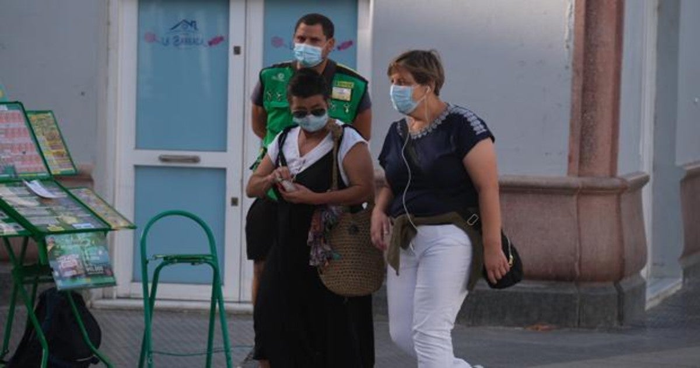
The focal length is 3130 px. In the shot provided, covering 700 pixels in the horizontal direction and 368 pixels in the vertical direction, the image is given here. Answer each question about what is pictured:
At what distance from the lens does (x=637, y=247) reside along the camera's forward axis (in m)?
21.1

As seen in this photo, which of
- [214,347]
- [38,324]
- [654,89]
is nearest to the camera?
[38,324]

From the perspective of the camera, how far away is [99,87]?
67.1 feet

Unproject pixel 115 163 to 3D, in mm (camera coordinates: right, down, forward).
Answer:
(-1557, -133, 20781)

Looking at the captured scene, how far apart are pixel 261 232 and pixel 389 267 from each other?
5.42ft

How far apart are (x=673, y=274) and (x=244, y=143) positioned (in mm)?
5588

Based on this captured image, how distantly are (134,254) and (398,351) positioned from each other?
9.63 feet

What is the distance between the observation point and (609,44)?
789 inches

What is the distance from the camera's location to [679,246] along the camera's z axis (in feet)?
82.3

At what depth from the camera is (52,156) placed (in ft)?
48.3

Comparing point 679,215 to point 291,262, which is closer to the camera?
point 291,262

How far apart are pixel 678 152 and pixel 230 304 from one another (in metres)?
5.69

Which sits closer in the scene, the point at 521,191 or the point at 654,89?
the point at 521,191

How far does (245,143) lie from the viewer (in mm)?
20578

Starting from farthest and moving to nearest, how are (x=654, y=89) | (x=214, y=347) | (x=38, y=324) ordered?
(x=654, y=89) → (x=214, y=347) → (x=38, y=324)

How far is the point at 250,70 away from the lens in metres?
20.5

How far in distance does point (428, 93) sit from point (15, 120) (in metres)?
2.01

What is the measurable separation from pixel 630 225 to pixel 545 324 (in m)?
1.20

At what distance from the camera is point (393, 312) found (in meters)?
13.7

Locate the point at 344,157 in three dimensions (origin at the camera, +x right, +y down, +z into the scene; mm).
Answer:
(-26, -123, 14492)

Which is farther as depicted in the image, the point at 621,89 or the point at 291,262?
the point at 621,89

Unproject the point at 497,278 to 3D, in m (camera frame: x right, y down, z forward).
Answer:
(0.62, 0.40, 13.24)

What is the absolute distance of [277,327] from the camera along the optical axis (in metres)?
14.6
